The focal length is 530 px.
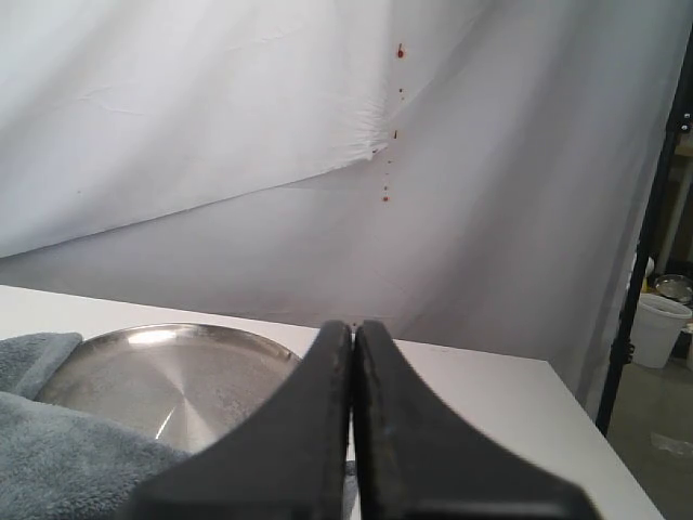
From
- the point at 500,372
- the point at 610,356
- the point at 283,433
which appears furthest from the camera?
the point at 610,356

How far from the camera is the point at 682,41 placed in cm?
91.2

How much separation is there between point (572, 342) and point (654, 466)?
105.4cm

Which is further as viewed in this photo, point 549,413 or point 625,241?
point 625,241

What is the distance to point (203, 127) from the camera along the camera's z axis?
3.156 feet

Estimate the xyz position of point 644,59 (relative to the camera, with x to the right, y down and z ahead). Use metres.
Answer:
(0.515, -0.309, 0.928)

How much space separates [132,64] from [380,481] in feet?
3.268

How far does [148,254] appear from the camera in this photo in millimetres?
1027

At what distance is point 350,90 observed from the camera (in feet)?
3.079

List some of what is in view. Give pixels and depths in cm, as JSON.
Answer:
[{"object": "white bucket", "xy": [658, 328], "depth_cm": 251.0}, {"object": "plate", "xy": [161, 368], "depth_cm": 56.9}, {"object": "dark pole", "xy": [645, 249], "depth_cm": 99.5}, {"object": "towel", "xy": [53, 456], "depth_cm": 30.9}]

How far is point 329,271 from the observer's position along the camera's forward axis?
104.6 centimetres

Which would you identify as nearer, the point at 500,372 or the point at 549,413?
the point at 549,413

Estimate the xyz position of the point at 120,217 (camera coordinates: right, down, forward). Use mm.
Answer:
(-421, -40, 1003)

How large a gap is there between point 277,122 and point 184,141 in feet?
0.565

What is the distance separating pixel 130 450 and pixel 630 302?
3.167 feet

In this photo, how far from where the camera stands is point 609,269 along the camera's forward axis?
1056mm

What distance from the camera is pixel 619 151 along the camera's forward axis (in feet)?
3.234

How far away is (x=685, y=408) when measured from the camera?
88.22 inches
